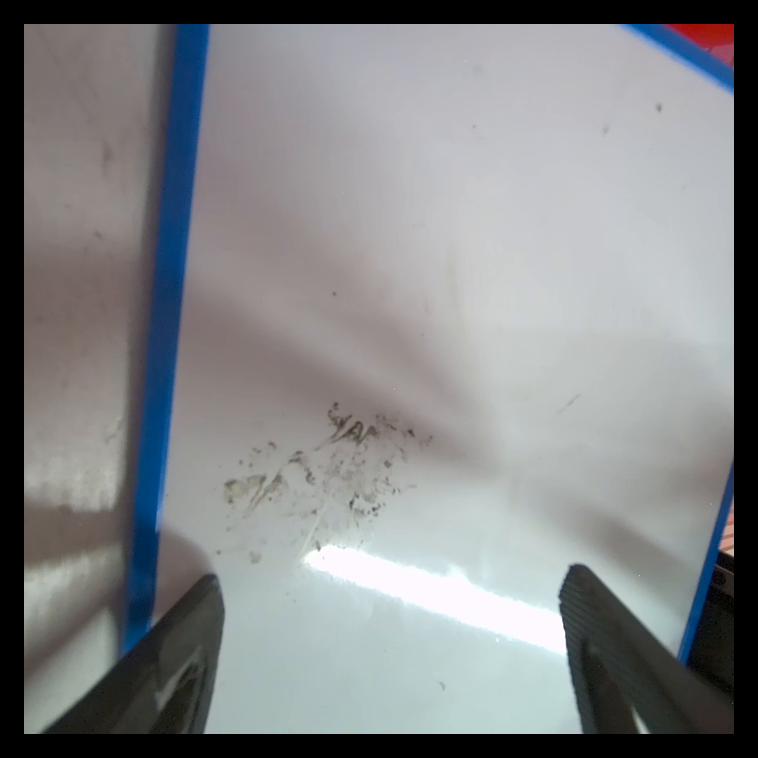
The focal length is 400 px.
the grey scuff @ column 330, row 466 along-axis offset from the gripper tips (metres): 0.03
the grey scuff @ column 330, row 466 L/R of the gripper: left
